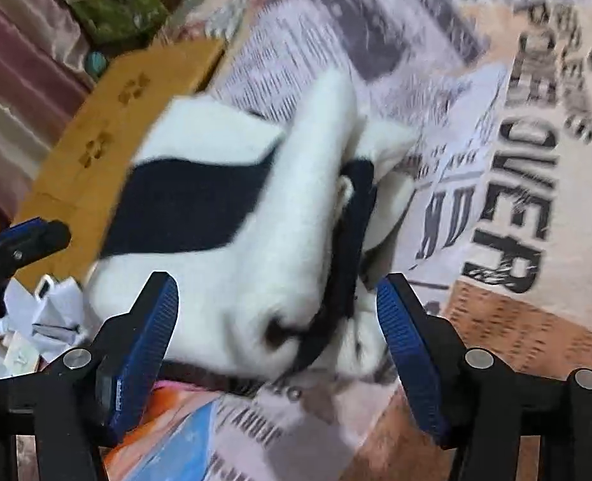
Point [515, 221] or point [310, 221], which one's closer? point [310, 221]
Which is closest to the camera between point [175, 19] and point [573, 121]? point [573, 121]
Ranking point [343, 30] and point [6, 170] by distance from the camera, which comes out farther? point [6, 170]
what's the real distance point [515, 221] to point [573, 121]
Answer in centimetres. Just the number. 9.9
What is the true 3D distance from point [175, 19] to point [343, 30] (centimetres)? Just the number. 58.2
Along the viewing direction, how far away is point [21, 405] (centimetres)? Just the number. 6.3
